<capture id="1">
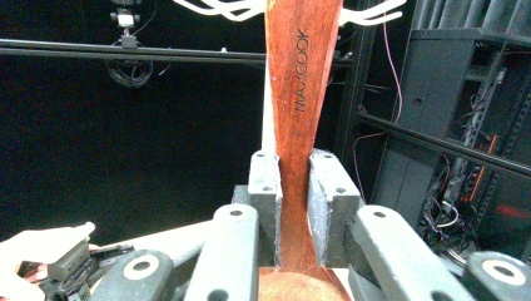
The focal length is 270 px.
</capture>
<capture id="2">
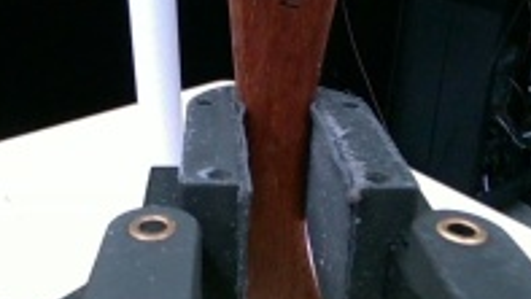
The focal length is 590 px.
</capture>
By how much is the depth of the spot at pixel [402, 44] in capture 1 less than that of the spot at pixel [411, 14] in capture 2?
26 cm
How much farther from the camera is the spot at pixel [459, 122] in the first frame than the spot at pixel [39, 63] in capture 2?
29 cm
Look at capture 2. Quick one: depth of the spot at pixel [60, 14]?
Around 114 cm
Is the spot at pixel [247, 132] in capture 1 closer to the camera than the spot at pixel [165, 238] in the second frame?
No
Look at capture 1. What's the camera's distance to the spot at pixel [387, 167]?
Around 135 cm
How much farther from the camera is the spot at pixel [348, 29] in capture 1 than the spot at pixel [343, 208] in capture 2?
115 cm
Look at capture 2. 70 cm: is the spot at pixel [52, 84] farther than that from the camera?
Yes
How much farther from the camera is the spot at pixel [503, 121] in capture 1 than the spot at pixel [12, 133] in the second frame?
19 cm
